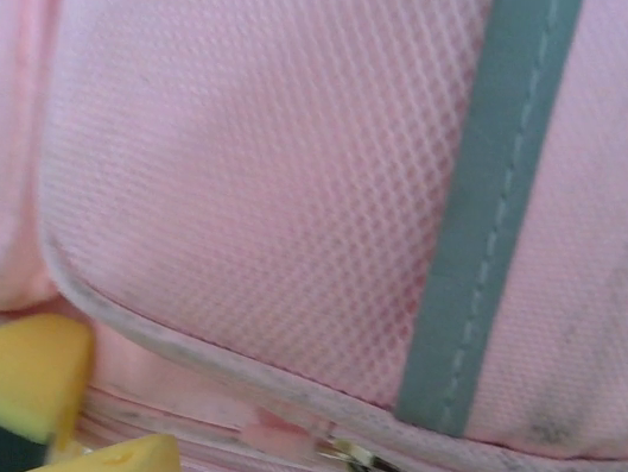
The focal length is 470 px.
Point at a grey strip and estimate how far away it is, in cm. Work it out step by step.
Position in the image: (530, 27)
Opposite edges: (449, 195), (522, 215)
Apparent size = sqrt((522 - 449)^2 + (215 - 195)^2) = 76 px
True size ≈ 1.0 cm
Distance from the camera = focal length * true size / apparent size = 470 * 1.0 / 76 = 6.2 cm
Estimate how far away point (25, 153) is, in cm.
10.5
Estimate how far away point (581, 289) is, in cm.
6.3
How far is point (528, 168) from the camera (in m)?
0.062
